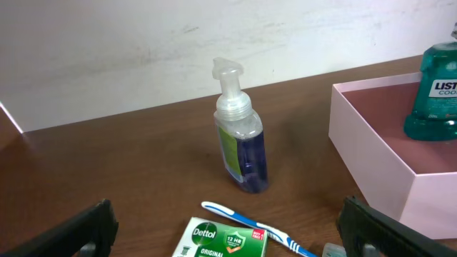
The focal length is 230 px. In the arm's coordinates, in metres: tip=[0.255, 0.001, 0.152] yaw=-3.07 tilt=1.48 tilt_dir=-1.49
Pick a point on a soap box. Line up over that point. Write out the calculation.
Soap box: at (211, 239)
Going straight down, the gripper lands: below the picture
Error right in the picture ≈ -0.040 m
Error up in the picture ≈ 0.078 m
Picture right, in the arm's axes = (cos(yaw), sin(yaw)) = (cos(-3.07), sin(-3.07)) = (-0.997, -0.072)
Picture up, in the arm's axes = (-sin(yaw), cos(yaw)) = (0.072, -0.997)
Move = error right · picture right + error up · picture up = -0.040 · (-0.997, -0.072) + 0.078 · (0.072, -0.997) = (0.045, -0.075) m
Target = tip + move = (0.255, 0.001) + (0.045, -0.075) = (0.300, -0.074) m
Length of the move = √(0.045² + (-0.075)²) = 0.087 m
Lined up to begin with (within 0.02 m)? 0.087 ≥ 0.02, so no
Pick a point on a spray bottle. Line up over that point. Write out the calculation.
Spray bottle: at (237, 118)
Going straight down, the gripper lands: below the picture
Error right in the picture ≈ 0.003 m
Error up in the picture ≈ 0.161 m
Picture right, in the arm's axes = (cos(yaw), sin(yaw)) = (cos(-3.07), sin(-3.07)) = (-0.997, -0.072)
Picture up, in the arm's axes = (-sin(yaw), cos(yaw)) = (0.072, -0.997)
Move = error right · picture right + error up · picture up = 0.003 · (-0.997, -0.072) + 0.161 · (0.072, -0.997) = (0.009, -0.161) m
Target = tip + move = (0.255, 0.001) + (0.009, -0.161) = (0.264, -0.160) m
Length of the move = √(0.009² + (-0.161)²) = 0.161 m
Lined up to begin with (within 0.02 m)? 0.161 ≥ 0.02, so no
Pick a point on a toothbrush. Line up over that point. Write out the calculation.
Toothbrush: at (213, 207)
Going straight down, the gripper lands: below the picture
Error right in the picture ≈ -0.046 m
Error up in the picture ≈ 0.138 m
Picture right, in the arm's axes = (cos(yaw), sin(yaw)) = (cos(-3.07), sin(-3.07)) = (-0.997, -0.072)
Picture up, in the arm's axes = (-sin(yaw), cos(yaw)) = (0.072, -0.997)
Move = error right · picture right + error up · picture up = -0.046 · (-0.997, -0.072) + 0.138 · (0.072, -0.997) = (0.056, -0.134) m
Target = tip + move = (0.255, 0.001) + (0.056, -0.134) = (0.311, -0.133) m
Length of the move = √(0.056² + (-0.134)²) = 0.145 m
Lined up to begin with (within 0.02 m)? 0.145 ≥ 0.02, so no
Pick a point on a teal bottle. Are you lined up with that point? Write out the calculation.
Teal bottle: at (430, 123)
Going straight down, the gripper lands: below the picture
Error right in the picture ≈ 0.265 m
Error up in the picture ≈ 0.214 m
Picture right, in the arm's axes = (cos(yaw), sin(yaw)) = (cos(-3.07), sin(-3.07)) = (-0.997, -0.072)
Picture up, in the arm's axes = (-sin(yaw), cos(yaw)) = (0.072, -0.997)
Move = error right · picture right + error up · picture up = 0.265 · (-0.997, -0.072) + 0.214 · (0.072, -0.997) = (-0.249, -0.232) m
Target = tip + move = (0.255, 0.001) + (-0.249, -0.232) = (0.006, -0.231) m
Length of the move = √((-0.249)² + (-0.232)²) = 0.340 m
Lined up (within 0.02 m)? 0.340 ≥ 0.02, so no
